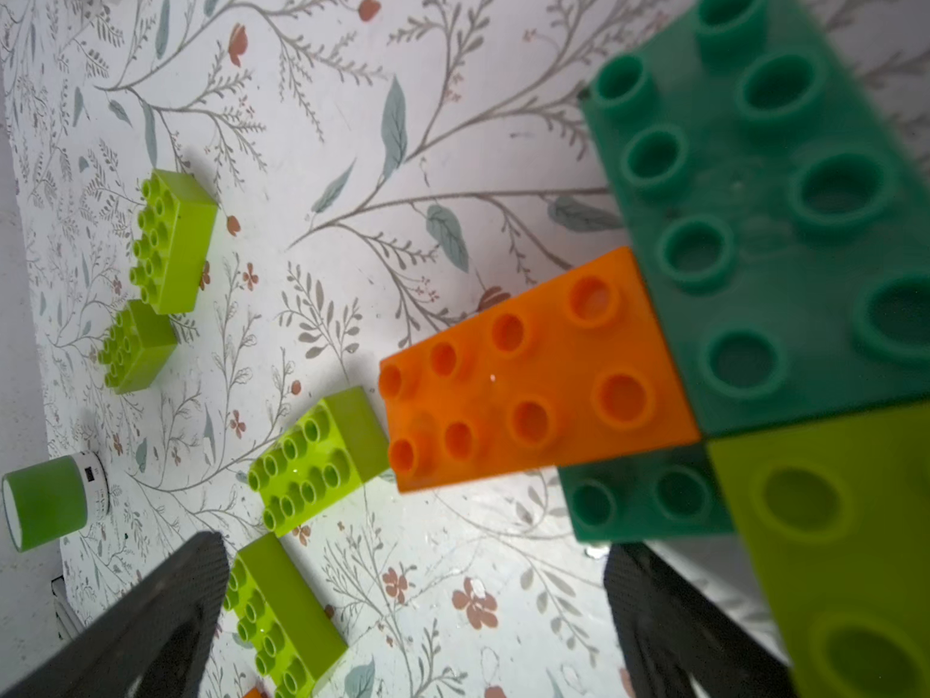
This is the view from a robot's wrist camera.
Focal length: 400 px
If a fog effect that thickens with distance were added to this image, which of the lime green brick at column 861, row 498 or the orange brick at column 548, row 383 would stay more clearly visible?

the lime green brick

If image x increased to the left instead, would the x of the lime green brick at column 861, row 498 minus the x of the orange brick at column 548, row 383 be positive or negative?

negative

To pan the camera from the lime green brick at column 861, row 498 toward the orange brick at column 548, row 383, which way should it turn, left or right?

left

